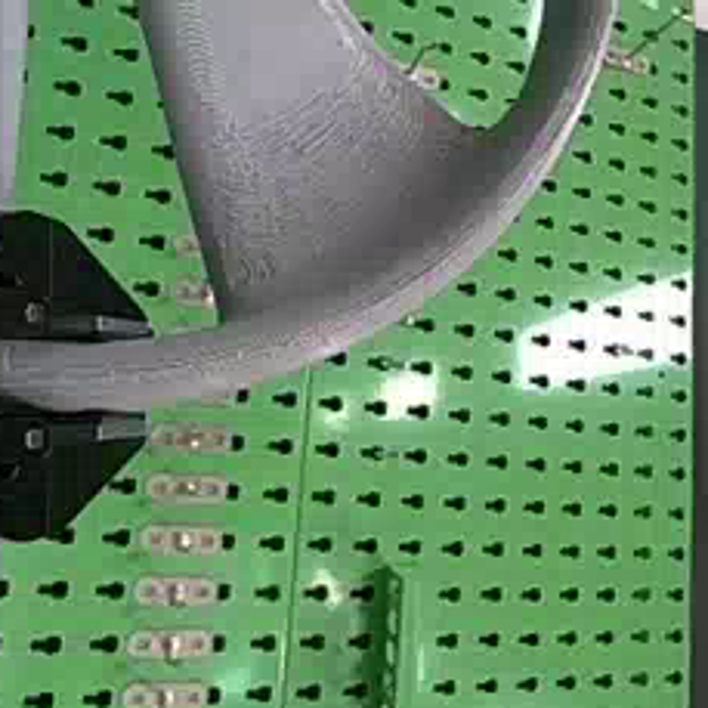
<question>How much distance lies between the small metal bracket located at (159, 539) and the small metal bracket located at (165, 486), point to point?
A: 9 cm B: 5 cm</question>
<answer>B: 5 cm</answer>
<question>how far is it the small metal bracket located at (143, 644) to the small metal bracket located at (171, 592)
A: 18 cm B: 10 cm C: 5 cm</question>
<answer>C: 5 cm</answer>
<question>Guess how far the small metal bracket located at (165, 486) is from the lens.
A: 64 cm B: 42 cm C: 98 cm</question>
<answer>A: 64 cm</answer>
